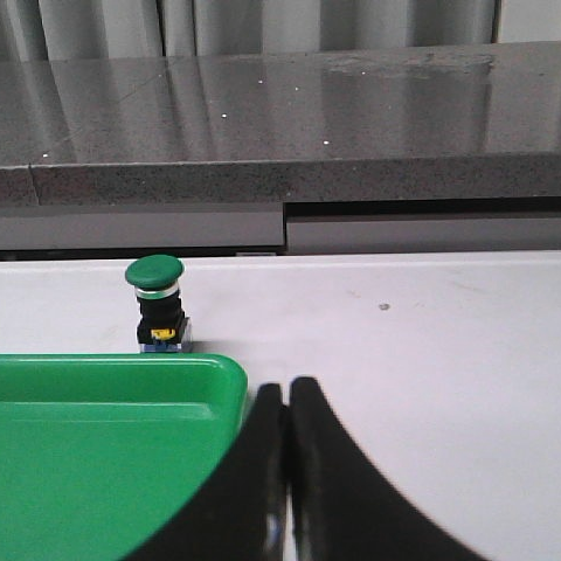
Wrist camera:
The horizontal direction the green button must move in the image to reach the green tray at column 48, row 456 is left.
Looking at the image, the green tray at column 48, row 456 is positioned relative to the green button in this vertical direction: down.
